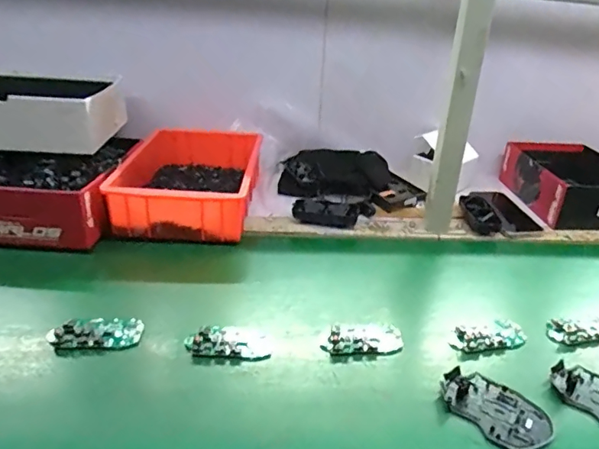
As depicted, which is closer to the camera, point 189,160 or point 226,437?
point 226,437

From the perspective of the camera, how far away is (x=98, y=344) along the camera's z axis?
1.909 feet

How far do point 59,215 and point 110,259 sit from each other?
0.297ft

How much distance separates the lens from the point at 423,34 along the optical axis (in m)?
1.063

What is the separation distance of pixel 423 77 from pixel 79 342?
0.923m

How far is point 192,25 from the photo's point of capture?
0.939m

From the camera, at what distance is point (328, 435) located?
478 mm

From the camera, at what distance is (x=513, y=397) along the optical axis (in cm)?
51.7

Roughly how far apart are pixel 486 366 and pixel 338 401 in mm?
185

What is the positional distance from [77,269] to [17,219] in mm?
103

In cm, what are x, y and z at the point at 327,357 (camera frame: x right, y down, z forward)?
(3.4, 15.5, 56.8)

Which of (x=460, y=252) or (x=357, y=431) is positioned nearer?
(x=357, y=431)

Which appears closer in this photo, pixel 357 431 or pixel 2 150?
pixel 357 431

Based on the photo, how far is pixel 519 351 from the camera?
0.576m

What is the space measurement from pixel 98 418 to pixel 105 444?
0.122 ft

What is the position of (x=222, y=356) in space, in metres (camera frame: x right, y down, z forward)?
(-0.085, 0.151, 0.567)

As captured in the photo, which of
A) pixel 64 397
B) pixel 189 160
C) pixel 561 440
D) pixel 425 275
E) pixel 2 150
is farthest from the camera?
pixel 189 160

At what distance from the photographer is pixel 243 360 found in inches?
22.19

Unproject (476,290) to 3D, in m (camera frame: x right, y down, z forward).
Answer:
(0.266, 0.099, 0.705)

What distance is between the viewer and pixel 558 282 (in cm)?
72.7

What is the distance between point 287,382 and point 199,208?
297 mm

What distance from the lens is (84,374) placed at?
55.7 cm

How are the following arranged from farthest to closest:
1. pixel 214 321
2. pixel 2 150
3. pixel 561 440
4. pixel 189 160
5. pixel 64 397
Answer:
pixel 189 160, pixel 2 150, pixel 214 321, pixel 64 397, pixel 561 440
